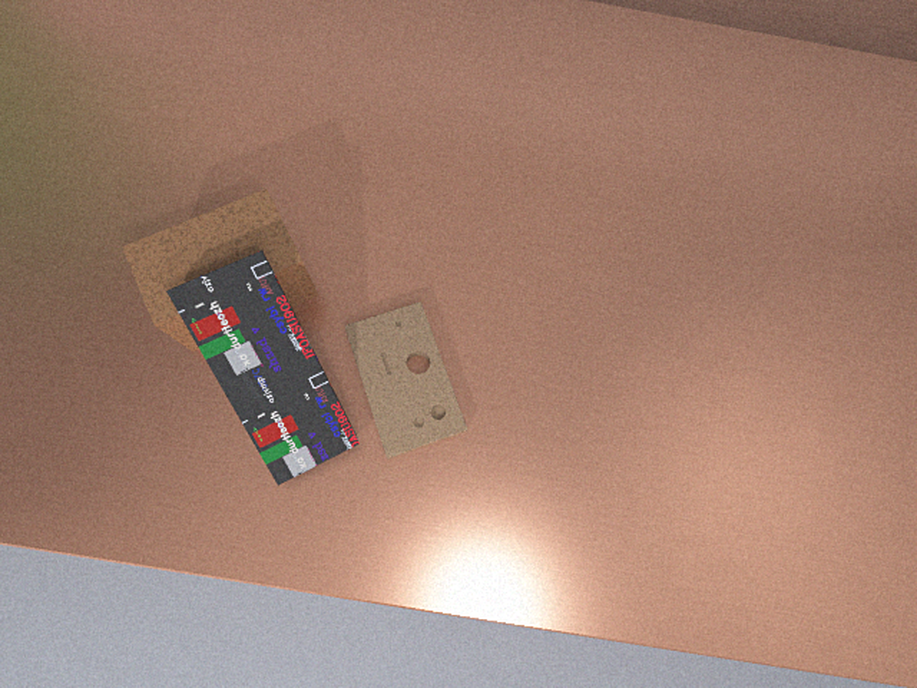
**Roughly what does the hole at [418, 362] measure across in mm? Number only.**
24

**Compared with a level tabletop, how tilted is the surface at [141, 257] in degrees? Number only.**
0

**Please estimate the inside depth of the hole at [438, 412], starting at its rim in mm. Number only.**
6

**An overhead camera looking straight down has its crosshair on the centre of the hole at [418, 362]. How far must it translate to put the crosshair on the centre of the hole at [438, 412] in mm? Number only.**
54

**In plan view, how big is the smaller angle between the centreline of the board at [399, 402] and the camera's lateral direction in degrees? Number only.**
70

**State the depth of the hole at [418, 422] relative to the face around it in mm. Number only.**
4

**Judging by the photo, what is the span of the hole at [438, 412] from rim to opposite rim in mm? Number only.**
15

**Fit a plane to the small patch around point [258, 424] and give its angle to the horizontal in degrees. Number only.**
30

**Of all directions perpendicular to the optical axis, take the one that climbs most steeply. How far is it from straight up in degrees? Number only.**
73

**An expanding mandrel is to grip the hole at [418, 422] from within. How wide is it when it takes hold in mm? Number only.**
10

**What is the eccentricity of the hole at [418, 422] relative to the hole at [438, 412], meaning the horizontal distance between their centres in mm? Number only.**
21

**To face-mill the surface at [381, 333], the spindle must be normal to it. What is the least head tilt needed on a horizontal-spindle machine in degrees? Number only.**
90

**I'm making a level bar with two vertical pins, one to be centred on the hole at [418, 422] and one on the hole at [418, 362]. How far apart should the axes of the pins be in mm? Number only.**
60

